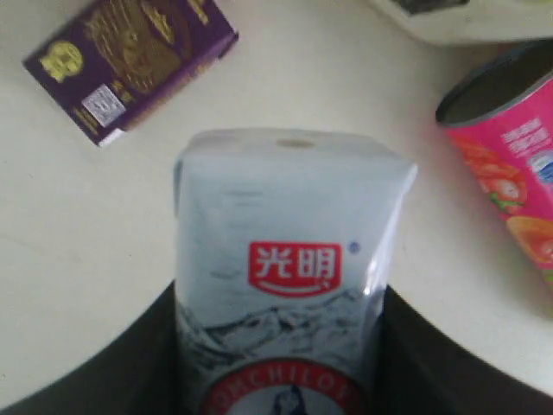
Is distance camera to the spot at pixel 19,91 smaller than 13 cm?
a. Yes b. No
b
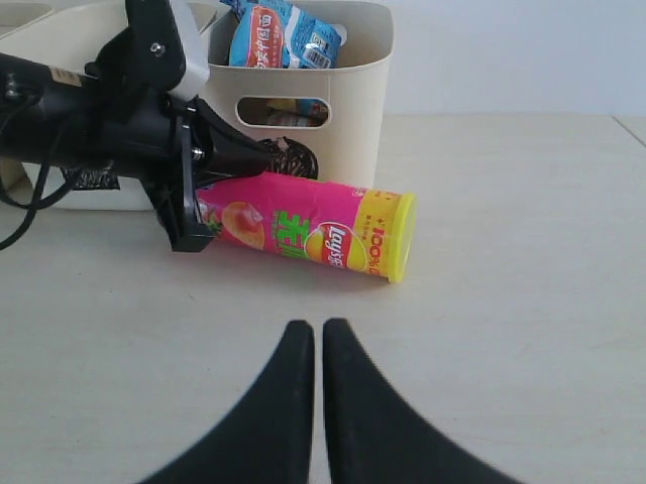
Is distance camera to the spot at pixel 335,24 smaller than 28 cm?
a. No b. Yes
a
